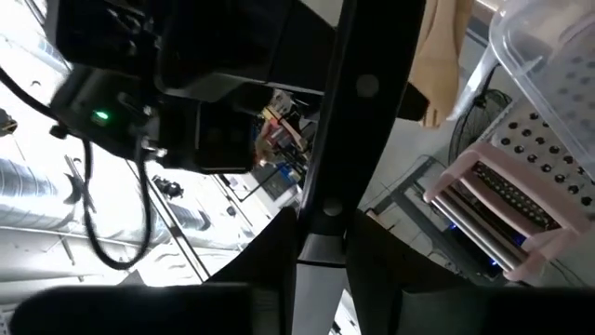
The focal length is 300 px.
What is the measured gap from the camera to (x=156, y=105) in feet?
0.547

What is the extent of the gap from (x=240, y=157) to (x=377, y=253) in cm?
13.4

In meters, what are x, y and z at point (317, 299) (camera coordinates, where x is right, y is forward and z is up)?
(0.006, 0.100, -0.043)

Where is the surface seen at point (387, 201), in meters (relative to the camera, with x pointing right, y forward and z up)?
(0.911, 3.134, -0.326)

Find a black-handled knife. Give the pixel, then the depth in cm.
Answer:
(325, 199), 8.7 cm

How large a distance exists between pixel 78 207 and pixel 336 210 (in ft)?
10.987

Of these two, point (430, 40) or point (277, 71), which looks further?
point (430, 40)

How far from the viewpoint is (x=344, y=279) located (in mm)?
99

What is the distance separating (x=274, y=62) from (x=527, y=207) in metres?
0.336

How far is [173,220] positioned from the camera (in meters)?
3.341

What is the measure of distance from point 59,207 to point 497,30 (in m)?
3.210

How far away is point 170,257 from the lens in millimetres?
3123

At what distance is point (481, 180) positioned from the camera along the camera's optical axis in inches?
13.03

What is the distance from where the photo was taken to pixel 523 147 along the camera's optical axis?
0.265m

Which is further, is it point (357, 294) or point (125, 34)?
point (125, 34)

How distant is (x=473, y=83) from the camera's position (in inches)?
11.80

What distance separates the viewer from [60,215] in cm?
254.5

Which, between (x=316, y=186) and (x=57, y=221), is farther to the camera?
(x=57, y=221)
